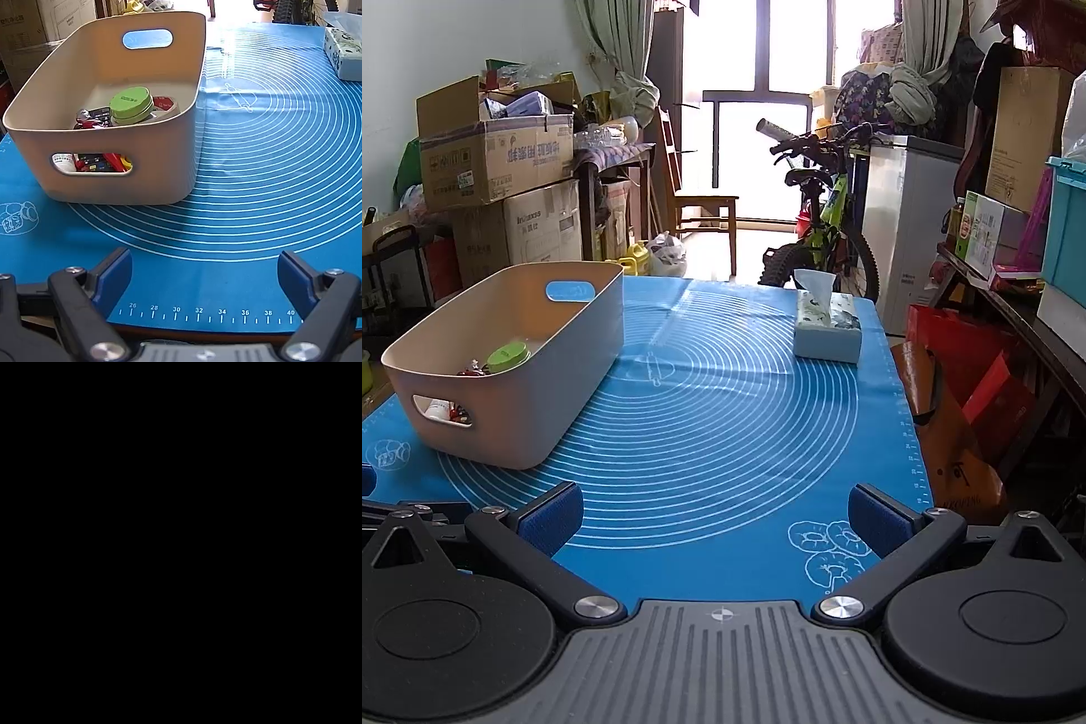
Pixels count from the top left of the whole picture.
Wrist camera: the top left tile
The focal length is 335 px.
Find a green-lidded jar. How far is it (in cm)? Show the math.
Position in the image: (131, 104)
Endpoints: (109, 109), (153, 102)
Span in the image = √((153 − 109)² + (109 − 102)²) = 45 px
Actual span ≈ 5.0 cm
Distance from the camera = focal length × actual span / span in the image = 335 × 5.0 / 45 = 37.2 cm
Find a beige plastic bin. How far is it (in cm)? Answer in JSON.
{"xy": [179, 134], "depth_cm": 28.4}
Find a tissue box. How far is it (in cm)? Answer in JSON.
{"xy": [353, 58], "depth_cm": 50.4}
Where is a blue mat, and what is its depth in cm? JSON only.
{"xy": [296, 174], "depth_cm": 38.3}
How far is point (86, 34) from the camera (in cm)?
47.1
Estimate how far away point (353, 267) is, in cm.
29.4
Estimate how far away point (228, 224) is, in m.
0.34
